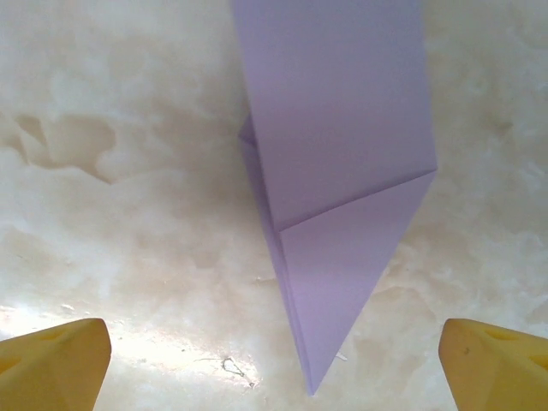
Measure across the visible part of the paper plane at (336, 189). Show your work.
Physical size ≈ 9.4 cm
Edge pixels: (257, 198), (432, 180)
Size in pixels = sqrt((432 - 257)^2 + (198 - 180)^2) = 176 px
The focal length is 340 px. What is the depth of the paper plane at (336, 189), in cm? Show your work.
Distance = focal length * physical size / size in pixels = 340 * 9.4 / 176 = 18.2 cm
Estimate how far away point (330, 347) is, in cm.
17.6
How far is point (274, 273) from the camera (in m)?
0.17
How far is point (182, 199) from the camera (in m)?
0.16
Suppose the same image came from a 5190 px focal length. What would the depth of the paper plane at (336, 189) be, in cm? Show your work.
Distance = focal length * physical size / size in pixels = 5190 * 9.4 / 176 = 277.2 cm
